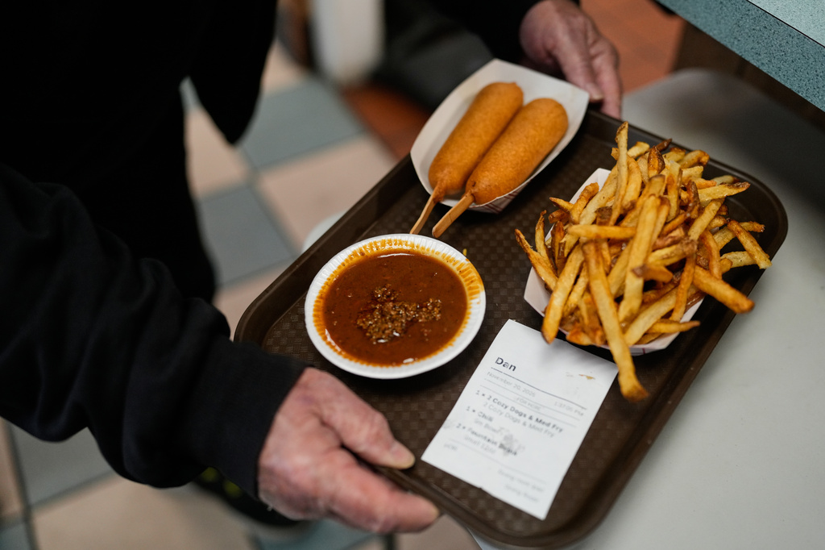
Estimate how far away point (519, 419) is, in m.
0.504
